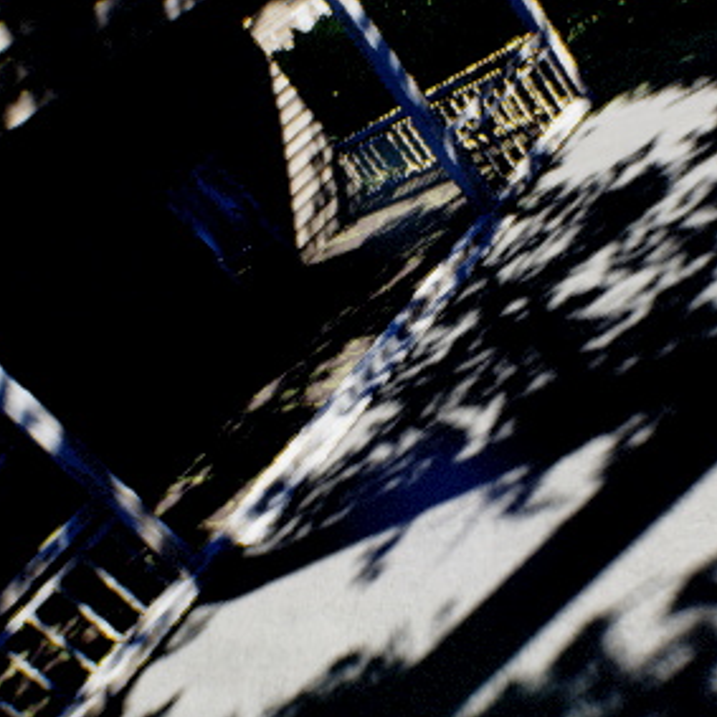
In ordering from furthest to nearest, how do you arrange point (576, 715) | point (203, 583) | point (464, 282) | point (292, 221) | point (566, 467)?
point (292, 221) → point (464, 282) → point (203, 583) → point (566, 467) → point (576, 715)

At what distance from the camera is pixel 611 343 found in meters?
5.58

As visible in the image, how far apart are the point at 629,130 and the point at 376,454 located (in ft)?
15.8

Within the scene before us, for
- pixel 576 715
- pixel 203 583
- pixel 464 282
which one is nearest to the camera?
pixel 576 715

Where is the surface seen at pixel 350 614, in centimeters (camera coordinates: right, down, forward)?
(-3, 160, 518)

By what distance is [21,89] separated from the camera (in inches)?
249

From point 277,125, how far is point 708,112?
7623 millimetres

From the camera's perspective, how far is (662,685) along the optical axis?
130 inches

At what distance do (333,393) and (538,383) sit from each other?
98.4 inches

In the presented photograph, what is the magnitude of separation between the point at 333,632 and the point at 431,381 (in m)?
2.55

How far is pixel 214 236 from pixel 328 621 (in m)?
14.3

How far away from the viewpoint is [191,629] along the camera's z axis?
6426 millimetres

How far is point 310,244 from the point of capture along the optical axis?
1357 centimetres

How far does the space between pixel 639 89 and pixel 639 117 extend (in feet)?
3.31

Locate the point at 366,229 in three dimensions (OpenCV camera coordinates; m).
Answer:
(0.15, -2.03, 12.62)

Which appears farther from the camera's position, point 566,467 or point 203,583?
point 203,583

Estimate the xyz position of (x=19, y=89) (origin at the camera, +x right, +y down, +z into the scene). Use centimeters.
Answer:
(-257, -206, 632)

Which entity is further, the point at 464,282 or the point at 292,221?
the point at 292,221

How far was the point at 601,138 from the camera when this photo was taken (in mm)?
9104

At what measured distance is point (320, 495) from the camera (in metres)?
6.75

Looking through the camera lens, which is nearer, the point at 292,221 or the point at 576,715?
the point at 576,715

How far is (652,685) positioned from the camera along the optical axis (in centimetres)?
335

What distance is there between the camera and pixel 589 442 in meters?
4.89
